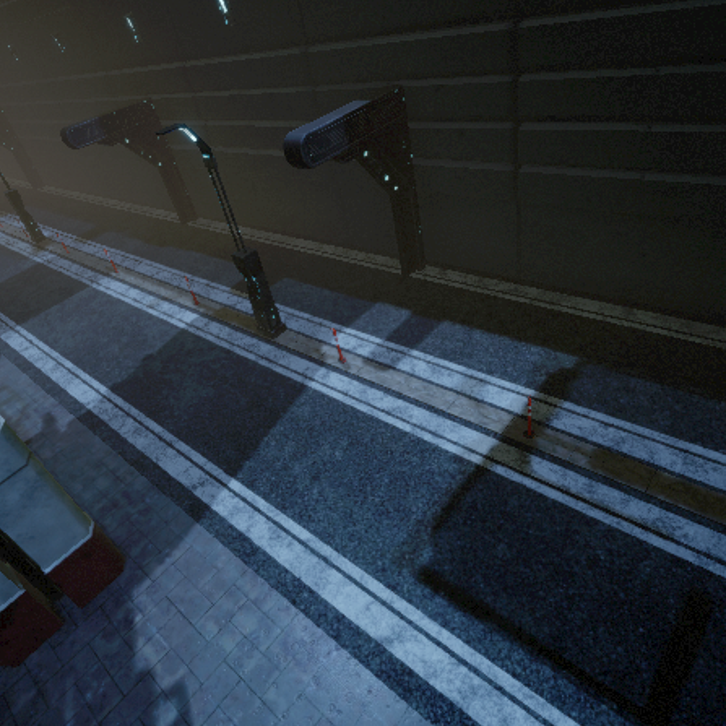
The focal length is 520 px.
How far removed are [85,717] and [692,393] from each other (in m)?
11.4

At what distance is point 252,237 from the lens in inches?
778

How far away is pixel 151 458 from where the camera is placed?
1123 cm

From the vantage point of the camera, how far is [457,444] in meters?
10.00

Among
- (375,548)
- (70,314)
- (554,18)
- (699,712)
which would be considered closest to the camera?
(699,712)

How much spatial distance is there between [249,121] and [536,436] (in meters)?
13.8

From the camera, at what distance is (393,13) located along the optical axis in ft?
38.9

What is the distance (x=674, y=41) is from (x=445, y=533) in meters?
9.02

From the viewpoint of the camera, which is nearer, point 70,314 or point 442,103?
point 442,103

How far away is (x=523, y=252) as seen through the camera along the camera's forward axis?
1337 centimetres

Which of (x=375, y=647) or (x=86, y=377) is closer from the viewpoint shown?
(x=375, y=647)

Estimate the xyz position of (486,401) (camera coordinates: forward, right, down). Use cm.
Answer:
(1078, 251, 80)

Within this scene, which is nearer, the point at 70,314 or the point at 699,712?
the point at 699,712

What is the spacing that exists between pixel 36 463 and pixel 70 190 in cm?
2944

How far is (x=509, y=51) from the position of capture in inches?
418

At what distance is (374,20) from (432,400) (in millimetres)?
9019

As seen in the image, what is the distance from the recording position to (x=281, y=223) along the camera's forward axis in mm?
19294

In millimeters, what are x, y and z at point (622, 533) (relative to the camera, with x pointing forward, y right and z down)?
(8054, 3928, 2589)

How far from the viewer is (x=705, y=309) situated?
11337mm

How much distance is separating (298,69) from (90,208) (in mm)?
18163

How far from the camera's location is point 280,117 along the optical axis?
52.0 feet

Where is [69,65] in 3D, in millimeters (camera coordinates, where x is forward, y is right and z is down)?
(22665, -13146, -13255)

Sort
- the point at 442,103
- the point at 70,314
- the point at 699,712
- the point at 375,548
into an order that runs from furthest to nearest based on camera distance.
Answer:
the point at 70,314 → the point at 442,103 → the point at 375,548 → the point at 699,712
